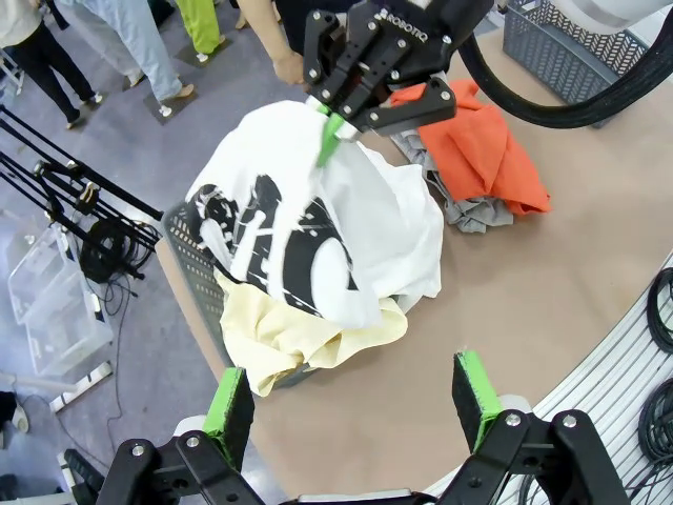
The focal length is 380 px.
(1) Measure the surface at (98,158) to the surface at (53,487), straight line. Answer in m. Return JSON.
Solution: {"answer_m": 2.00}
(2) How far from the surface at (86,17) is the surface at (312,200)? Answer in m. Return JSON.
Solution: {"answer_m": 2.42}
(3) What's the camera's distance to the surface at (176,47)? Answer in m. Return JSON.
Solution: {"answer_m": 2.31}
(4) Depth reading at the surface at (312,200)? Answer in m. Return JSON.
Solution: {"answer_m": 0.22}
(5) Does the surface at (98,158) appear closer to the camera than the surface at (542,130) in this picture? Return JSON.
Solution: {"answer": false}
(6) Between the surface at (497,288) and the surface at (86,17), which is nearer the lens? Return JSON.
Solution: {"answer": "surface at (497,288)"}
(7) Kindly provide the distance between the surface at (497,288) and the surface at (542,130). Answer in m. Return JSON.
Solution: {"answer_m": 0.32}
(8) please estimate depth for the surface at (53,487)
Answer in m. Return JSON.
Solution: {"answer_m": 1.35}
